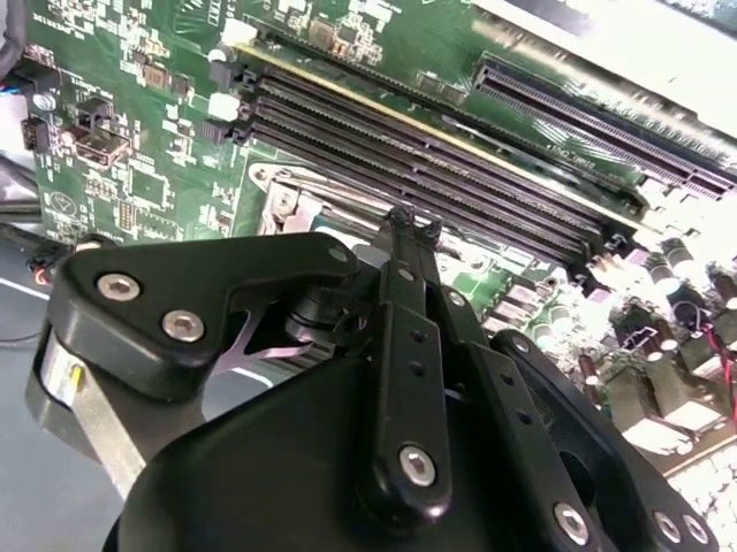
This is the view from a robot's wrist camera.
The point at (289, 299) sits 11 cm from the camera.
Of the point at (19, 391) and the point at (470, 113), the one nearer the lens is the point at (470, 113).
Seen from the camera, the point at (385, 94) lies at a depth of 14 cm.
